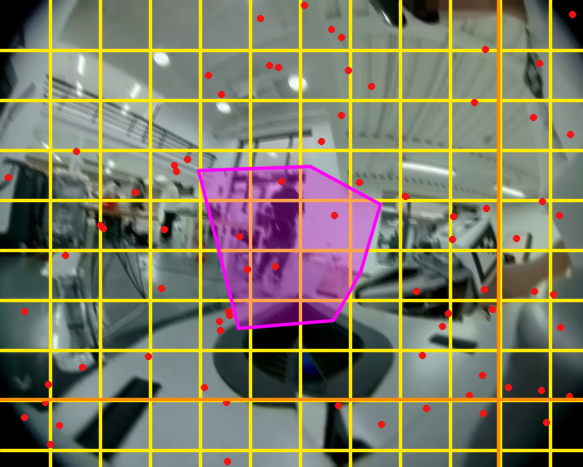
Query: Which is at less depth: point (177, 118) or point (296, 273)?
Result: point (296, 273)
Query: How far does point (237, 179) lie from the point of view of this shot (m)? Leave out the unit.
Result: 5.92
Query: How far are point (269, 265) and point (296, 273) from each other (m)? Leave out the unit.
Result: 0.57
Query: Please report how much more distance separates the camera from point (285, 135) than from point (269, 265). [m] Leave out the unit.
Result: 2.24
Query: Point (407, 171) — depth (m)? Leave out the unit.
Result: 2.87
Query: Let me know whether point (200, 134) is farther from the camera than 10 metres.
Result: Nope
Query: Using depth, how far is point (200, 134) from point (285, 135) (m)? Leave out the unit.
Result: 3.75
